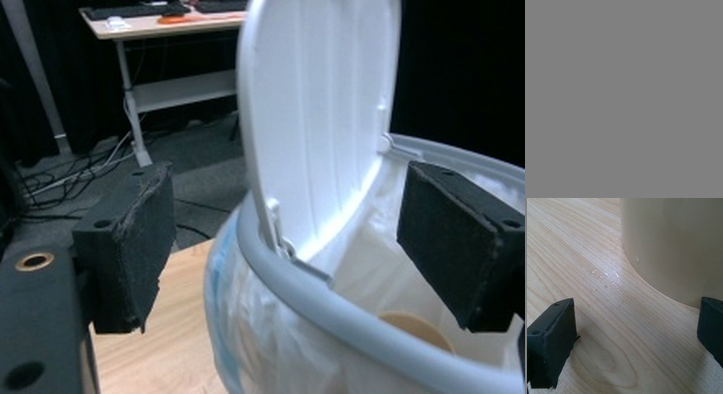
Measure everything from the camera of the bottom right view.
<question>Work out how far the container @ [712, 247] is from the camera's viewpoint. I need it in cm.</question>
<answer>7.7 centimetres</answer>
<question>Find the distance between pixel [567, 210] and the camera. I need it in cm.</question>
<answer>16.0 centimetres</answer>
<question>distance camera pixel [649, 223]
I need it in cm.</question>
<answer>8.8 centimetres</answer>
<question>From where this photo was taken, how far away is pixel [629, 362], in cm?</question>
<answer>9.7 centimetres</answer>
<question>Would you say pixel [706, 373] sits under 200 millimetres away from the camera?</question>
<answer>yes</answer>
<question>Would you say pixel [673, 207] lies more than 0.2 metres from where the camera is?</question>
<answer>no</answer>
